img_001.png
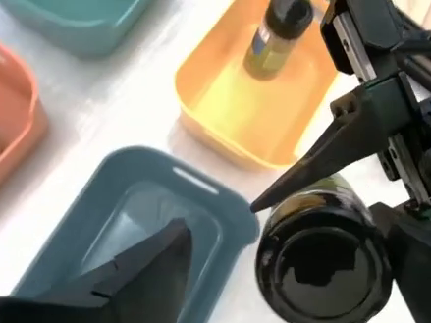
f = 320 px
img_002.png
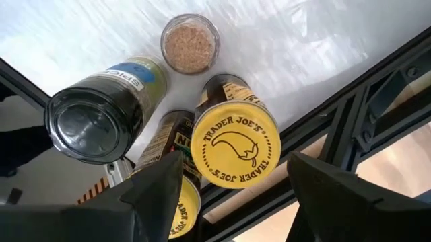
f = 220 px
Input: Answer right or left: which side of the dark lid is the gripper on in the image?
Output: Right
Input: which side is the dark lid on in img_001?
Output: Right
